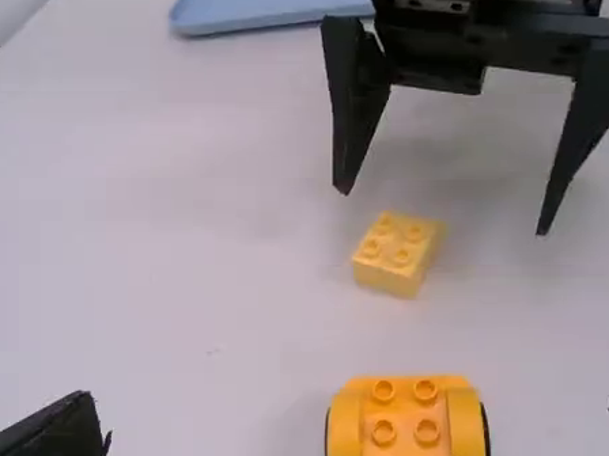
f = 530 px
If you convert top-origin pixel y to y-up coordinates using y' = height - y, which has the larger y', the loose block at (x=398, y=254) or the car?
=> the loose block
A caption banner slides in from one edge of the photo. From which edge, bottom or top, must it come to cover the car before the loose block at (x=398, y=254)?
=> bottom
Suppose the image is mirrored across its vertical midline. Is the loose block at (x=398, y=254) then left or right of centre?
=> left
